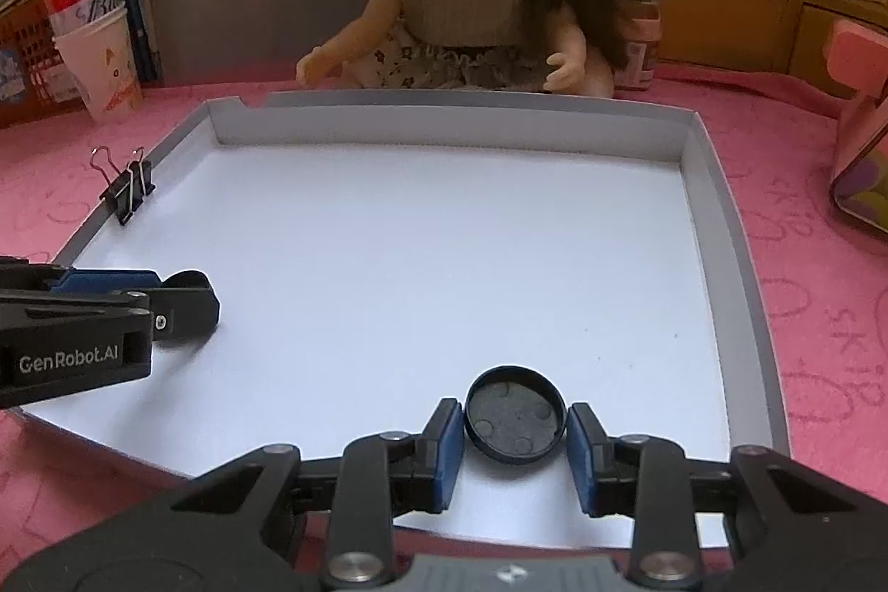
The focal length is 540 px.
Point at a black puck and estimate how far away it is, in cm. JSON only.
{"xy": [513, 411], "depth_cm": 16.1}
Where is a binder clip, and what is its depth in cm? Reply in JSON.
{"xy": [131, 185], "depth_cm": 23.1}
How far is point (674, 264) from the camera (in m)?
0.232
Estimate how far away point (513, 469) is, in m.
0.161
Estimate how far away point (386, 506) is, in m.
0.072
